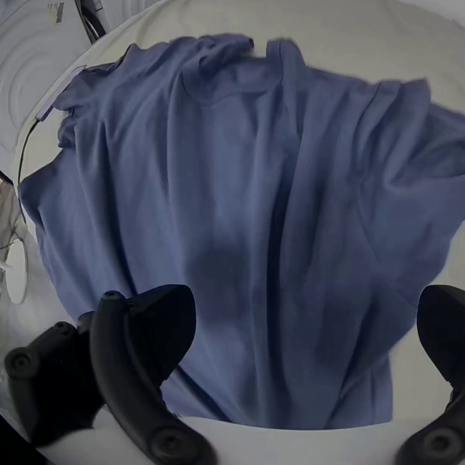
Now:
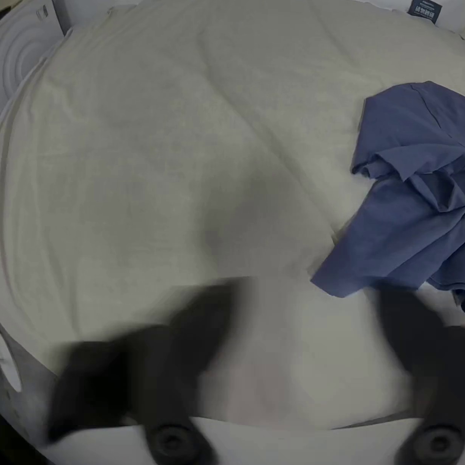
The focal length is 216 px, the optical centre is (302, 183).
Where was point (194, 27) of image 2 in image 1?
[416, 19]
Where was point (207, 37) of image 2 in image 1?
[439, 35]
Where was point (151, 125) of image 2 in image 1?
[448, 98]
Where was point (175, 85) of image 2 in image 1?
[447, 69]
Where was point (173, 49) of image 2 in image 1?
[414, 31]
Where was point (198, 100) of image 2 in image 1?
out of view
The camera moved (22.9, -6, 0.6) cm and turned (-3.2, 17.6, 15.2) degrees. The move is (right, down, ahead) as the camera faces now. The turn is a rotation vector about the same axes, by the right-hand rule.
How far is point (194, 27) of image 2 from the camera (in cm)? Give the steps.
Same point in image 1: (416, 19)
Lens distortion: too large to triangulate
Estimated depth ≈ 29.8 cm
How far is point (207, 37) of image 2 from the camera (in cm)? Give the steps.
Same point in image 1: (439, 35)
Lens distortion: too large to triangulate
Estimated depth ≈ 28.4 cm
